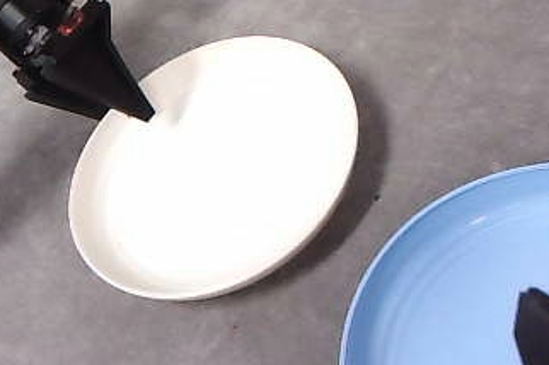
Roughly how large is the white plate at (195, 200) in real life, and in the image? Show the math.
Actual span: about 19.1 cm
Edge pixels: (103, 277), (329, 61)
Span in the image = sqrt((329 - 103)^2 + (277 - 61)^2) = 313 px
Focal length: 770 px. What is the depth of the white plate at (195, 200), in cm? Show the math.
Depth = focal length * actual span / span in the image = 770 * 19.1 / 313 = 47.0 cm
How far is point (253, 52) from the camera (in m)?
0.523
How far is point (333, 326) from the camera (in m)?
0.405
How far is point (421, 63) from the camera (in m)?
0.489
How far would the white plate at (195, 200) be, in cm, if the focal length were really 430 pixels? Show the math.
Depth = focal length * actual span / span in the image = 430 * 19.1 / 313 = 26.2 cm
